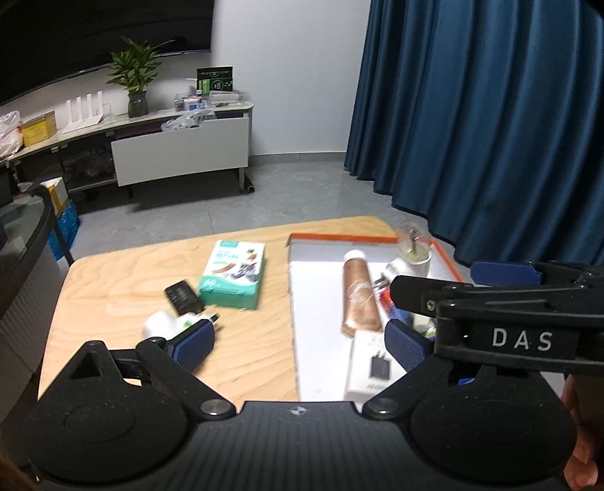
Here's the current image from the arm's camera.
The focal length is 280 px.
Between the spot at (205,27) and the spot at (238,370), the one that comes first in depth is the spot at (238,370).
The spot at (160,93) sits 128 cm from the camera.
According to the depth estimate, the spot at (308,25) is 130 cm from the camera.
